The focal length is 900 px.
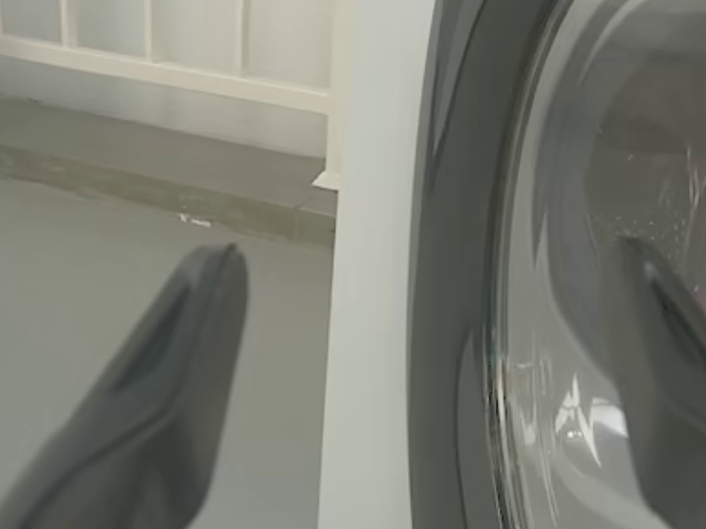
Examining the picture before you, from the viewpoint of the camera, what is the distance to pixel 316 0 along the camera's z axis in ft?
4.375

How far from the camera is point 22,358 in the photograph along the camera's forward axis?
1194 millimetres

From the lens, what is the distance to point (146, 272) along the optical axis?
4.540ft

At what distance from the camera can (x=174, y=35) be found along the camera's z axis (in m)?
1.473

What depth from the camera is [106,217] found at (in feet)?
5.148
